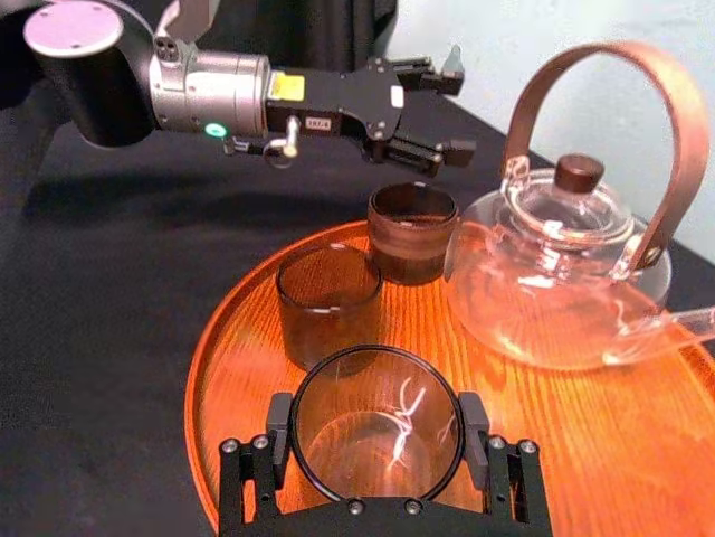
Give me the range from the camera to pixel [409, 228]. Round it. 32 cm, roughly.
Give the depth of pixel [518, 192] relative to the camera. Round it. It's about 28 cm away.
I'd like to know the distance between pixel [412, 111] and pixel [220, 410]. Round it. About 59 cm, straight-line.
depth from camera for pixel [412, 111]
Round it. Depth: 71 cm.
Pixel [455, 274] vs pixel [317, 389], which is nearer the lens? Pixel [317, 389].
